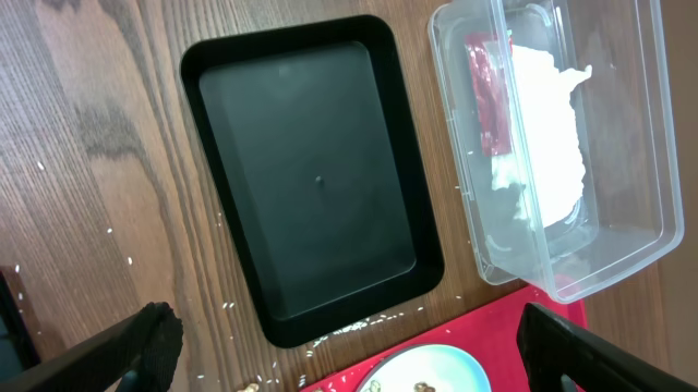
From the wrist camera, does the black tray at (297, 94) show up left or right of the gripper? left
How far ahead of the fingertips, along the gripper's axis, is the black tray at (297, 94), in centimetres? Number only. 27.7
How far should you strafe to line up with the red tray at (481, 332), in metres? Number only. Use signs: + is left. -0.160
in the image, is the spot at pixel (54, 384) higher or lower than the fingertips Lower
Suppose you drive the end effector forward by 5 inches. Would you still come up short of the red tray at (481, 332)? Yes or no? Yes
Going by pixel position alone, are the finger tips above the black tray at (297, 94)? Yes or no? No
